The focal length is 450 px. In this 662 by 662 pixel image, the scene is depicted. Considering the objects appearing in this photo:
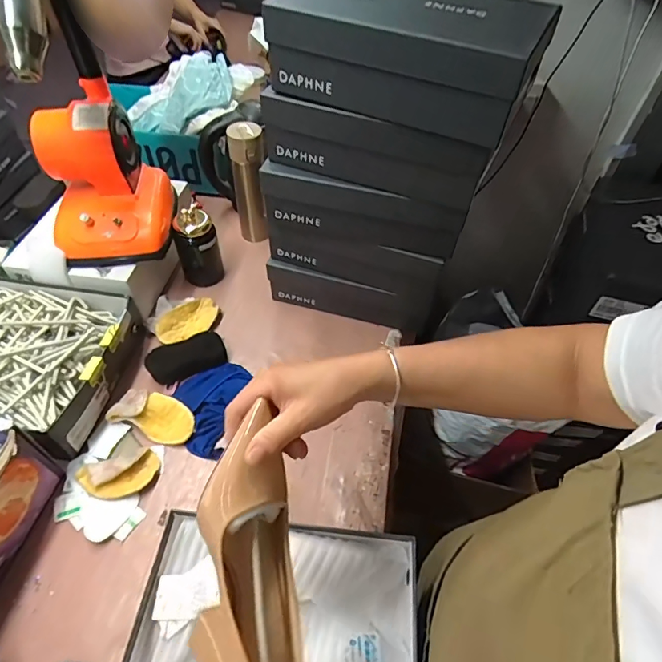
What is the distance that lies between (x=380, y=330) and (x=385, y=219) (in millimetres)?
253

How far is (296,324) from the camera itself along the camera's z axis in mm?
846

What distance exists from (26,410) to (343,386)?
53.2 cm

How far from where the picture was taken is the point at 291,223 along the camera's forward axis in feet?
2.288

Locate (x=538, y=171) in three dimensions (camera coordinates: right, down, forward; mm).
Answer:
(411, -315, 885)

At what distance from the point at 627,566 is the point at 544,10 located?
2.032ft

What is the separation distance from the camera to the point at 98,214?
0.730 meters

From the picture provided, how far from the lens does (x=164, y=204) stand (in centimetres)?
79.9

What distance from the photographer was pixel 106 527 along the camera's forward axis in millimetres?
597

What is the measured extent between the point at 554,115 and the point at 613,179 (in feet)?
0.567

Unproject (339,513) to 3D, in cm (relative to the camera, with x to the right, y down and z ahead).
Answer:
(1.2, 25.4, 62.4)

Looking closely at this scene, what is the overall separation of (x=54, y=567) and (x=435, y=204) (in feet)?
2.246

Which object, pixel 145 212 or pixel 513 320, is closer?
pixel 145 212

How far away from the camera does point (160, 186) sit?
809 millimetres

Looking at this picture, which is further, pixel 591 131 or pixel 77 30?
pixel 591 131

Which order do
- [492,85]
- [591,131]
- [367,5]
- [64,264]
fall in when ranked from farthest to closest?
[591,131], [64,264], [367,5], [492,85]

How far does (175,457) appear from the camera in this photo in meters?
0.670

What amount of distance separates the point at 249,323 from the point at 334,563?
0.452 metres

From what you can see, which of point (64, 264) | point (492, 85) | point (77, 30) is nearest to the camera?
point (492, 85)

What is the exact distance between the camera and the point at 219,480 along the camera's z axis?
1.199 ft

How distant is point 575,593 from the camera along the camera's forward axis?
24.5 centimetres

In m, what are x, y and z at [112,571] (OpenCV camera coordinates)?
(-0.280, 0.309, 0.574)

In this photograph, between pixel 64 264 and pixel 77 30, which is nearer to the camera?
pixel 77 30
